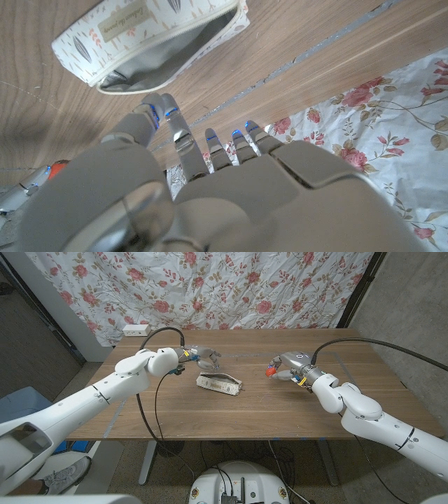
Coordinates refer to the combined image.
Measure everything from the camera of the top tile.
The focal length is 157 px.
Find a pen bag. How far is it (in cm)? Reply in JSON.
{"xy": [161, 38], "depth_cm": 14.0}
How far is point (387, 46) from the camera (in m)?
0.29
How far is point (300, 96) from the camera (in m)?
0.40
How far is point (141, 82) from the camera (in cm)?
19.9
